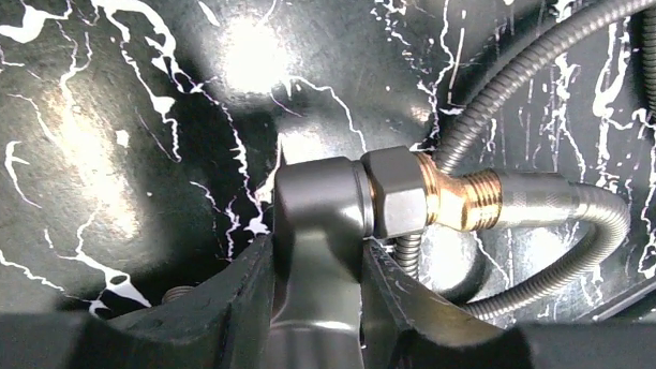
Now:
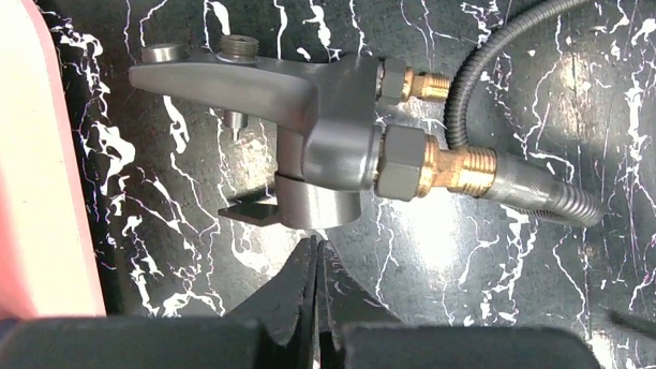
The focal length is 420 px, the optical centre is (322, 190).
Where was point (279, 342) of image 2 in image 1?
on the gripper
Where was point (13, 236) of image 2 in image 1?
out of view
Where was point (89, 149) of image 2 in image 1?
out of view
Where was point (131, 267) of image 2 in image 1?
out of view
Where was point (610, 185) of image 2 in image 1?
[535, 136]
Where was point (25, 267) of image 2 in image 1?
out of view
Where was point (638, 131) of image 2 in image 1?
[566, 59]
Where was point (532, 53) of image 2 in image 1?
out of view
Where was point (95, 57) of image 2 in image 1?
out of view
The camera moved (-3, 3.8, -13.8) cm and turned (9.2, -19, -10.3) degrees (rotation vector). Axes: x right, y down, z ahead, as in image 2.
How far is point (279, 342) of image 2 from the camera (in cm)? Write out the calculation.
In image 1: it moves with the camera, so can't triangulate
Depth by eye ≈ 4.2 cm
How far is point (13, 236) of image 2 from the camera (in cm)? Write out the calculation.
In image 1: out of view, so can't triangulate
Depth by eye ≈ 31.7 cm
